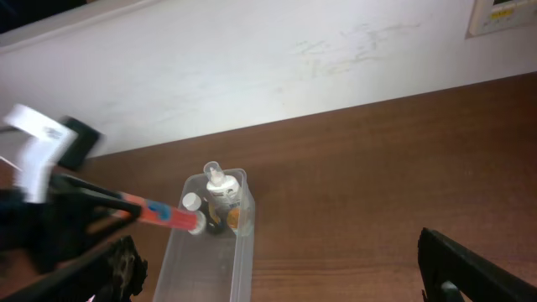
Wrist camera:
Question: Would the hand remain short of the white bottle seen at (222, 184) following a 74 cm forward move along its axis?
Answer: No.

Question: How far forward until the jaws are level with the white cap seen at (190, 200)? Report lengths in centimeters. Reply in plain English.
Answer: That'd be 34.6 cm.

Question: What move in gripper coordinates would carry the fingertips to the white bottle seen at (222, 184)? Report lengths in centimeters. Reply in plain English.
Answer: It's 8.6 cm to the left, 20.8 cm down and 37.8 cm forward.

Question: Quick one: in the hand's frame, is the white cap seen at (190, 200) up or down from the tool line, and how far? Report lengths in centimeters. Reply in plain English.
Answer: The up/down move of the end effector in its own frame that lines it up with the white cap seen at (190, 200) is 22.2 cm down.

